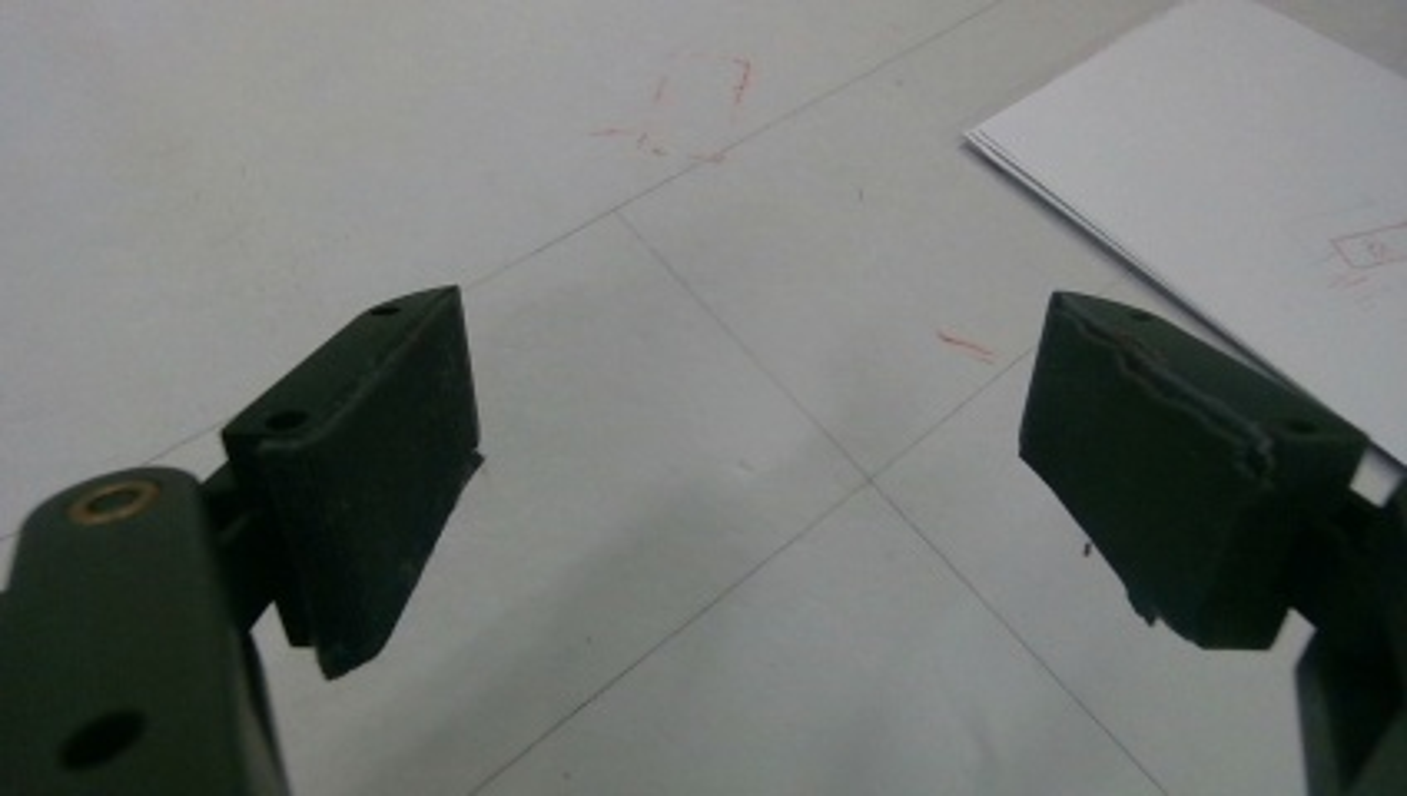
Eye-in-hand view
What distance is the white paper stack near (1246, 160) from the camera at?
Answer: Approximately 7.3in.
